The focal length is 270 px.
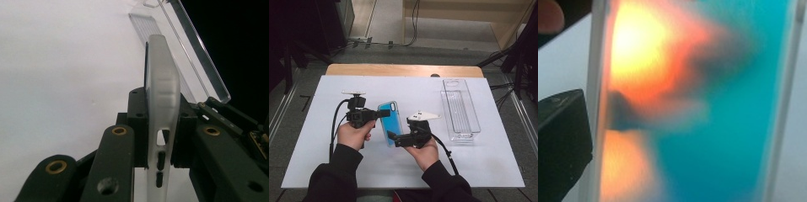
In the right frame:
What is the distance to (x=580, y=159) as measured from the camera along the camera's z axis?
0.271 feet

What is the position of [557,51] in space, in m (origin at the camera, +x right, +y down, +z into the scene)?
(-0.159, -0.069, 0.395)

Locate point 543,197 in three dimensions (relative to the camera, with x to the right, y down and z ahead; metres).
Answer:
(-0.030, 0.023, 0.067)

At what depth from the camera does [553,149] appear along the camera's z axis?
72 mm

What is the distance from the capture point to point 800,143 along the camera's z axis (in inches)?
6.80

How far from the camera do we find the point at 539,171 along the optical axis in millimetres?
67

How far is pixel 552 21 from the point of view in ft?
0.416

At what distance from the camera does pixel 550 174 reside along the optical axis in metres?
0.070

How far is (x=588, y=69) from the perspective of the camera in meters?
0.331

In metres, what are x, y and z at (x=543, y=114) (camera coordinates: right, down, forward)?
(-0.033, 0.004, 0.074)

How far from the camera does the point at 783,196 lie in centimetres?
15.6

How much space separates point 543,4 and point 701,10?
0.224 feet

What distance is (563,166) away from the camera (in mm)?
75
